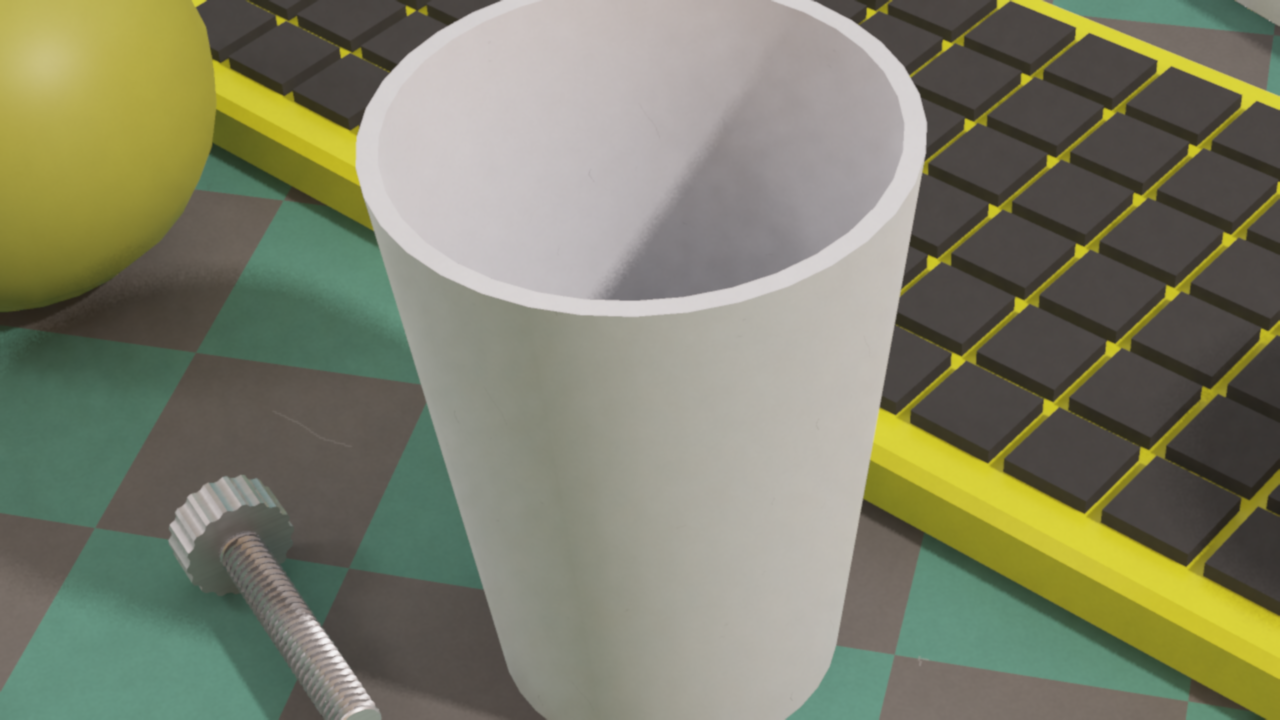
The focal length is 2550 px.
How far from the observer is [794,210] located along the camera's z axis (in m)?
0.390

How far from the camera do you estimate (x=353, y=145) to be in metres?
0.497

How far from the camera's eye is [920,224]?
0.465m

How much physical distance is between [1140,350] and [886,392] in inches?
1.80

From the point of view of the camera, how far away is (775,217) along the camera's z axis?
1.289 ft

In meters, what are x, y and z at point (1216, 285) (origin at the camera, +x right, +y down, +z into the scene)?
(0.101, -0.013, 0.449)

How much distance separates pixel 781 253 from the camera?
15.58 inches

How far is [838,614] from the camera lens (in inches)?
15.75

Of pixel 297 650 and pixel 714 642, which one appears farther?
pixel 297 650

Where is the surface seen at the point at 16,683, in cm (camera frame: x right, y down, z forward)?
(-10.1, 5.3, 41.5)

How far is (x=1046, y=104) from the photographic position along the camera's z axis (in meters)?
0.491

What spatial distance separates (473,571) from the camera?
0.429 meters

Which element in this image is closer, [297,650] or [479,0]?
[297,650]

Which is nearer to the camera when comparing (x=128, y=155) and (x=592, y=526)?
(x=592, y=526)

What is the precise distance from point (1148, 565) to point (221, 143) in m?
0.215

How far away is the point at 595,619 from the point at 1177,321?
0.129m

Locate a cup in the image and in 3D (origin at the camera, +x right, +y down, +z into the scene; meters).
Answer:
[658, 420], at (0.002, 0.008, 0.337)

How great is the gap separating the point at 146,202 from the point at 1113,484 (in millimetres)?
178
